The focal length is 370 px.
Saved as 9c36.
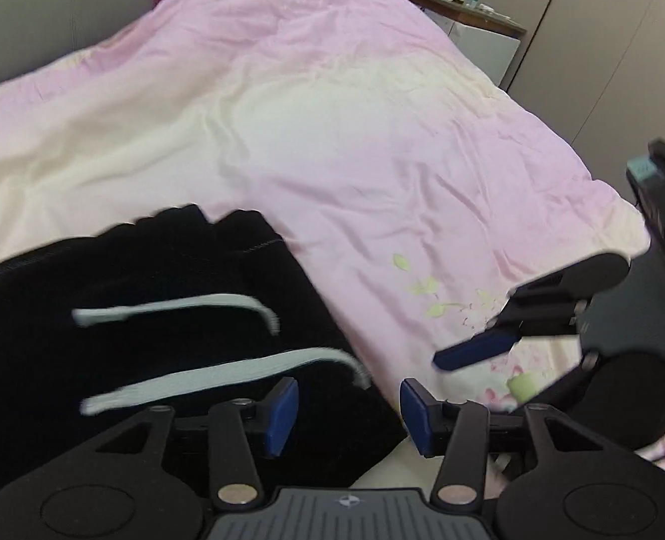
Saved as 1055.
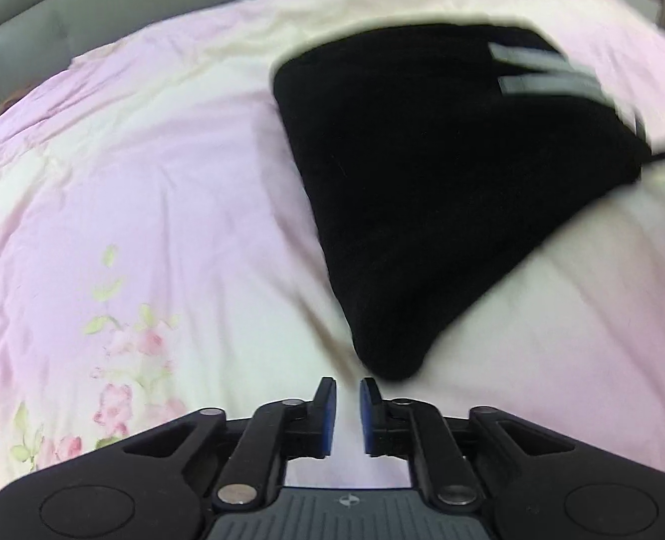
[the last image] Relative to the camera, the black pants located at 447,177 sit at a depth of 24 centimetres.
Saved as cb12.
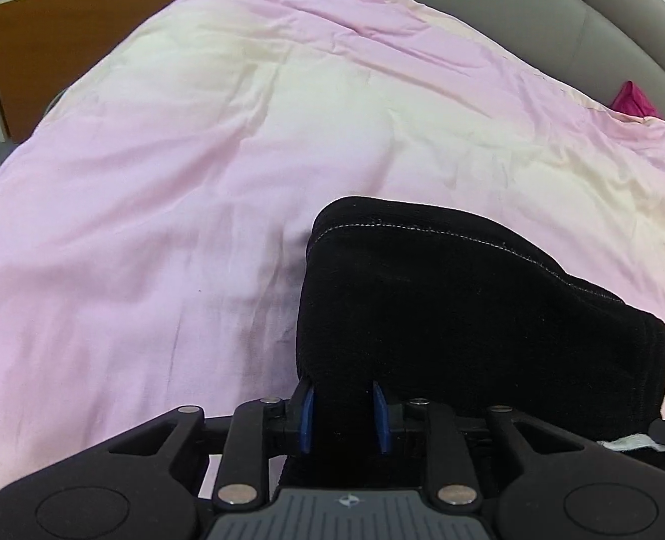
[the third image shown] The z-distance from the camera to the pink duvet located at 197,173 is 23 centimetres.
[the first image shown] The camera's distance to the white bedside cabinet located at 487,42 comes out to 121 centimetres.
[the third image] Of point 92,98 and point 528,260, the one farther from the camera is point 92,98.
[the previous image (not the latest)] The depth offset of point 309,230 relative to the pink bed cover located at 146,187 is -7 centimetres.
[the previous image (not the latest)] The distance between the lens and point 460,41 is 28 centimetres.
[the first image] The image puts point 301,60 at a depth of 55 centimetres.
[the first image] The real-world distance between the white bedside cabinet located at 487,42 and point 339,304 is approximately 145 centimetres.
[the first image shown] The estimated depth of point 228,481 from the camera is 6 centimetres.
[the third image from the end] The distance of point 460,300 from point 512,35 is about 161 centimetres.
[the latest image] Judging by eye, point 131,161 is 22 centimetres from the camera.
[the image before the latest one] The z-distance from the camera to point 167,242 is 27 centimetres.
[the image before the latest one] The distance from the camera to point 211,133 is 35 centimetres.
